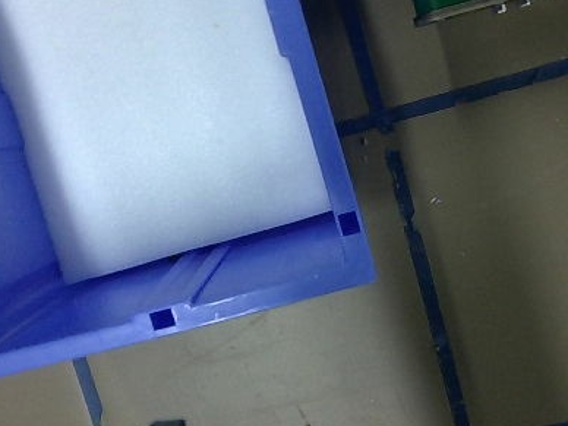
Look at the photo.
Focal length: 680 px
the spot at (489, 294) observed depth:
445 mm
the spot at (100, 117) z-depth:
409 mm
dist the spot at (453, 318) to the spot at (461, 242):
52 mm
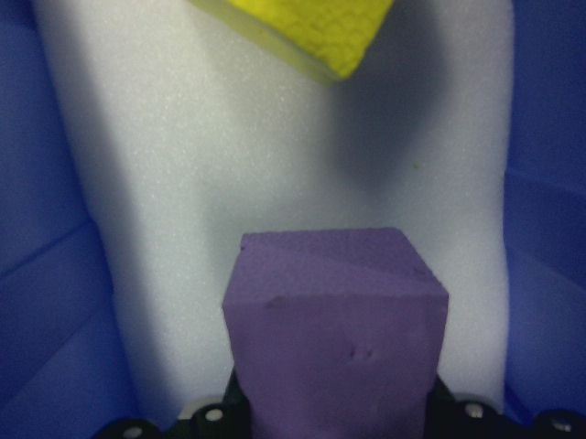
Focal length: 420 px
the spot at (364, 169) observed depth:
168 mm
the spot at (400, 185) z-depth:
170 mm
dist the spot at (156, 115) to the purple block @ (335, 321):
103 mm
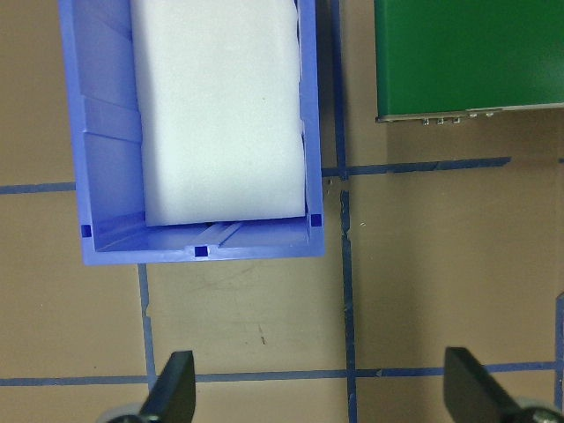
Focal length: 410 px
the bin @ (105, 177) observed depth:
359 mm
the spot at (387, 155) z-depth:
452 mm
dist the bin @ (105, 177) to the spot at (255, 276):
199 mm
